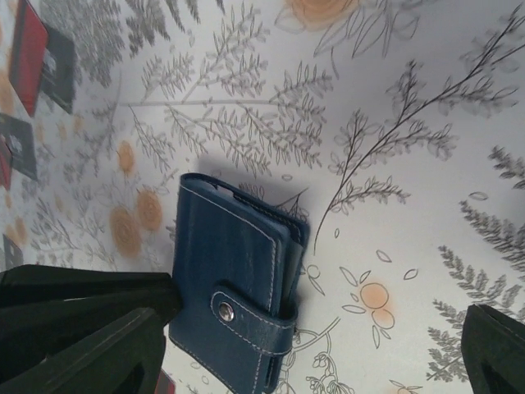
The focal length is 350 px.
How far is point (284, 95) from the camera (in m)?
0.15
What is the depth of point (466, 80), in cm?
11.2
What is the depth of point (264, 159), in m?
0.17
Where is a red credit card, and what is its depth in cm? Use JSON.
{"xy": [30, 36], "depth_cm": 27.9}
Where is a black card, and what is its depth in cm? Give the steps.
Location: (60, 53)
Edges: (57, 103), (59, 32)
Span in the image = sqrt((59 - 57)**2 + (103 - 32)**2) = 71 px
Real span ~ 5.3 cm
Distance from the camera = focal length * real span / span in the image = 350 * 5.3 / 71 = 26.1 cm
